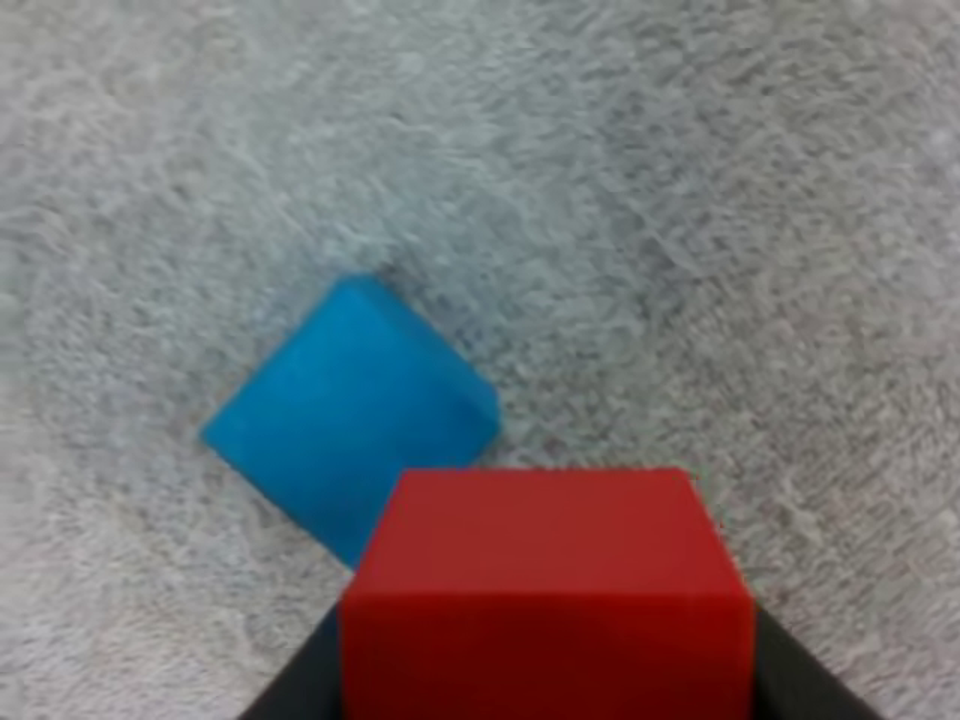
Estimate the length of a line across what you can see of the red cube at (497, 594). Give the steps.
True size ≈ 3.7 cm
Edge pixels: (345, 594), (749, 594)
Apparent size = 749 - 345 = 404 px
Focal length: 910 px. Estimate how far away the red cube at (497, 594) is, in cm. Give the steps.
Distance = focal length × true size / apparent size = 910 × 3.7 / 404 = 8.3 cm
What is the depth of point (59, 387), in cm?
20.3
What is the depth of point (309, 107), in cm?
19.7
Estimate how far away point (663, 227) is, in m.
0.20
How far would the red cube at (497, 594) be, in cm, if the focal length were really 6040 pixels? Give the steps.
Distance = focal length × true size / apparent size = 6040 × 3.7 / 404 = 55.3 cm
